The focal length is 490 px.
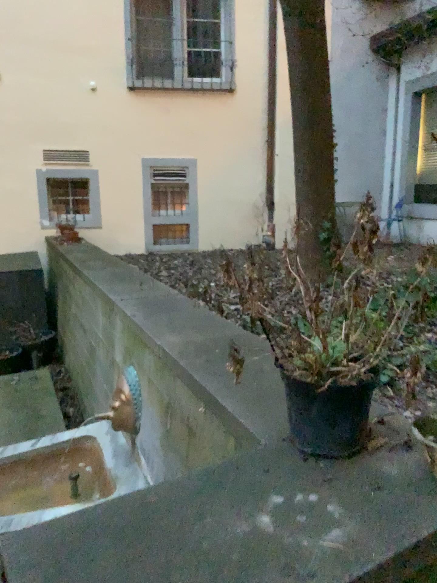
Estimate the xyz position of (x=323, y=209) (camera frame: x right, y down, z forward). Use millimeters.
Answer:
(897, -641, 4137)

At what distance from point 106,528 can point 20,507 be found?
181 cm

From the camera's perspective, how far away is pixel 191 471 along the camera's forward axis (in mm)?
1841

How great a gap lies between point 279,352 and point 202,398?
545 millimetres

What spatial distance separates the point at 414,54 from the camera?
3877 millimetres

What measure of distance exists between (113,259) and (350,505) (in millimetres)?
3803

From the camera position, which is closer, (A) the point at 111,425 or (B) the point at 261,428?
(B) the point at 261,428

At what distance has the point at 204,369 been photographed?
1.96 m

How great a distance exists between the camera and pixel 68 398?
4449 mm

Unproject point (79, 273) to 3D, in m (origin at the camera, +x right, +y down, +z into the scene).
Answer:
(-1.23, -0.10, 4.34)

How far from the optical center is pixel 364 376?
1.31m

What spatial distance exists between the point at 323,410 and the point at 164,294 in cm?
208

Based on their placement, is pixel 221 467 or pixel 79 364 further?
pixel 79 364

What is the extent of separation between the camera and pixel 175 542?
990 mm

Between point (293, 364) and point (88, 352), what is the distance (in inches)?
122

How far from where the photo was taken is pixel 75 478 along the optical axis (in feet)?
9.04

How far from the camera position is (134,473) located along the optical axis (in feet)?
8.59

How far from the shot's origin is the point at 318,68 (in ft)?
12.5

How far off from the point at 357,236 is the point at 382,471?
0.60 meters

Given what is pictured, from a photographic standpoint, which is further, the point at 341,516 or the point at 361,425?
the point at 361,425

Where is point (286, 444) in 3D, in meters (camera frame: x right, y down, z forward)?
(0.20, 0.45, 1.39)

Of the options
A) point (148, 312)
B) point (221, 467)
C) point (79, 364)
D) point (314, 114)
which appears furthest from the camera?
point (79, 364)

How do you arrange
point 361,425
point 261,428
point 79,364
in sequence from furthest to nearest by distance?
point 79,364 > point 261,428 > point 361,425
